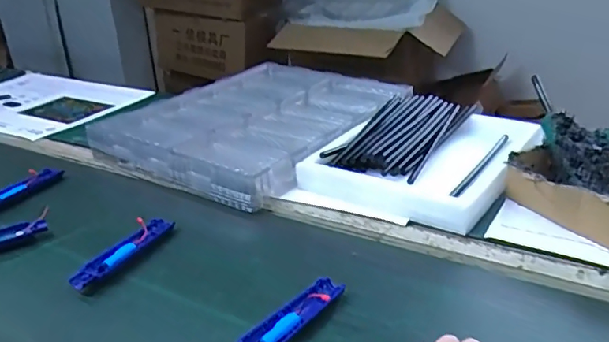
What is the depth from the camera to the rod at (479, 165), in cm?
86.8
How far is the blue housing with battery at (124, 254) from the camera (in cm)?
72.9
